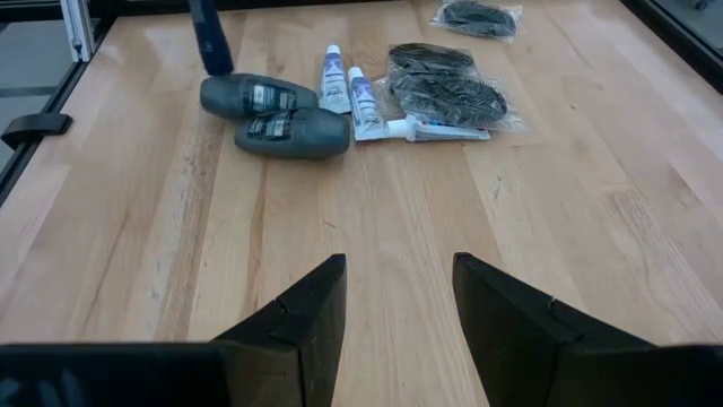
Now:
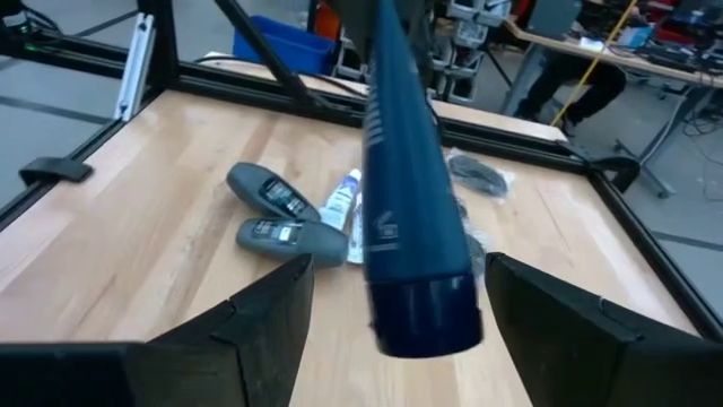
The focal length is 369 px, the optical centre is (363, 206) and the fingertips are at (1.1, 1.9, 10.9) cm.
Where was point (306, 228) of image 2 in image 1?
[301, 118]
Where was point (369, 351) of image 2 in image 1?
[395, 220]
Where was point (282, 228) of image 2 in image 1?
[276, 122]
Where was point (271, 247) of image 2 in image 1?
[270, 145]
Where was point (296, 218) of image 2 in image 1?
[289, 110]
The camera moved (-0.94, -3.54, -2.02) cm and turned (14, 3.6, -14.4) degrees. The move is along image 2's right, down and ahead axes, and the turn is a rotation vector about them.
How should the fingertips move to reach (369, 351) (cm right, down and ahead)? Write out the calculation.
Same point in image 1: (395, 220)
Lens distortion: small
Without the rotation = (395, 220) rotated by (-14, -3.6, 14.4) degrees = (356, 317)
Shift in y = 317 - 351 = -34 px
Pixels from centre = 317 - 206 = 111 px
Depth = (focal length × move down - pixels from centre × move ahead) / shift = (369 × (-3.54) - 111 × (-2.02)) / (-34) = (-1306.26 - (-224.22)) / (-34) = -1082.04 / (-34) = 31.8 cm
Right of the camera = (x - centre x) × depth / focal length = (369 - 363) × 31.8 / 369 = 0.5 cm
Down from the camera = (y - centre y) × depth / focal length = (351 - 206) × 31.8 / 369 = 12.5 cm
Offset = (right, down, depth) - fingertips = (0.5, 12.5, 31.8) - (1.1, 1.9, 10.9) = (-0.6, 10.6, 20.9) cm
Is that point where the fingertips would close? no
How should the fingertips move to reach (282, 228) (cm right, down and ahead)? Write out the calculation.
Same point in image 1: (276, 122)
Lens distortion: small
Without the rotation = (276, 122) rotated by (-14, -3.6, 14.4) degrees = (267, 191)
Shift in y = 191 - 228 = -37 px
Pixels from centre = 191 - 206 = -15 px
Depth = (focal length × move down - pixels from centre × move ahead) / shift = (369 × (-3.54) - (-15) × (-2.02)) / (-37) = (-1306.26 - 30.3) / (-37) = -1336.56 / (-37) = 36.1 cm
Right of the camera = (x - centre x) × depth / focal length = (282 - 363) × 36.1 / 369 = -7.9 cm
Down from the camera = (y - centre y) × depth / focal length = (228 - 206) × 36.1 / 369 = 2.2 cm
Offset = (right, down, depth) - fingertips = (-7.9, 2.2, 36.1) - (1.1, 1.9, 10.9) = (-9.0, 0.3, 25.2) cm
Is that point where the fingertips would close? no
